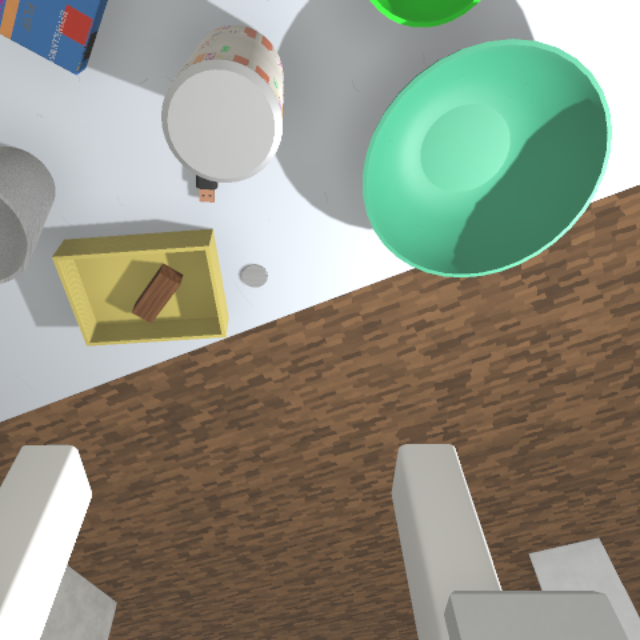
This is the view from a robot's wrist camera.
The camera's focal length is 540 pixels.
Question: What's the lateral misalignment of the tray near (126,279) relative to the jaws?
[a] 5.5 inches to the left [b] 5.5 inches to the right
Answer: a

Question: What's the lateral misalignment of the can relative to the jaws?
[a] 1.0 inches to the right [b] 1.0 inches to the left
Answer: b

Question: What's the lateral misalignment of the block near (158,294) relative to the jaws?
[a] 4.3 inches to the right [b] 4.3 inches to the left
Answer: b

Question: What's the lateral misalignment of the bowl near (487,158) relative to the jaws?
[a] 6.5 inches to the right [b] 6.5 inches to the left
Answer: a

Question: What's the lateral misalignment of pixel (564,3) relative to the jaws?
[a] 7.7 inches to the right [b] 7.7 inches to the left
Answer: a

